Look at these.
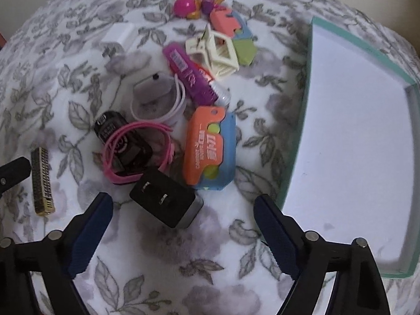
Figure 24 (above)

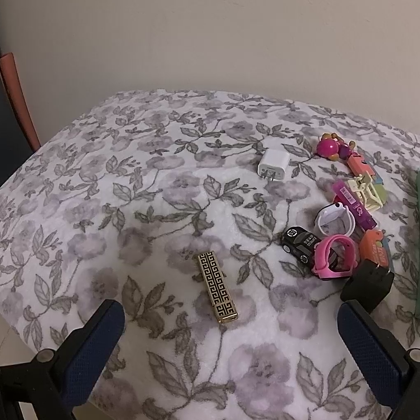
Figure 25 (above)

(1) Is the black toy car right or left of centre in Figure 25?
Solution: Right
